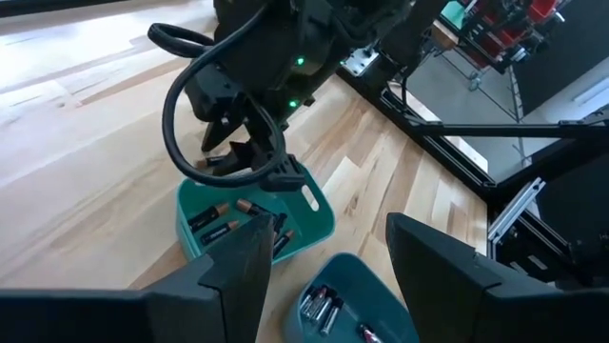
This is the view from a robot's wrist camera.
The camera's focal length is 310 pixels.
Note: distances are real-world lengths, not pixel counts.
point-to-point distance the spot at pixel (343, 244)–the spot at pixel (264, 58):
27.3 cm
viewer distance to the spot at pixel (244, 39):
20.7 cm
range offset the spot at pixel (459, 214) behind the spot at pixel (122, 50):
18.5 cm
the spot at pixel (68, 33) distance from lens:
37.5 cm
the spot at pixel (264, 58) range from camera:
20.5 cm
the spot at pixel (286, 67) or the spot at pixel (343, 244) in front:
The spot at pixel (286, 67)
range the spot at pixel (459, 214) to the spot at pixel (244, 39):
53.5 cm
